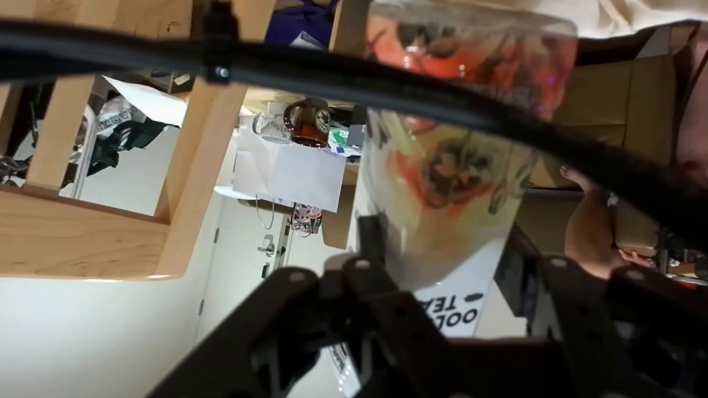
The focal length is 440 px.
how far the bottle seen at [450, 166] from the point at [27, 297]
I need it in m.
The real-world distance between the bottle seen at [450, 166] and the point at [27, 297] is approximately 3.88 metres.
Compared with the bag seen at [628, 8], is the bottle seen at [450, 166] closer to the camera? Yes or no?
Yes
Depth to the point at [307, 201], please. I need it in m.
The z-distance from the camera to the point at [307, 201] is 1.44 metres.
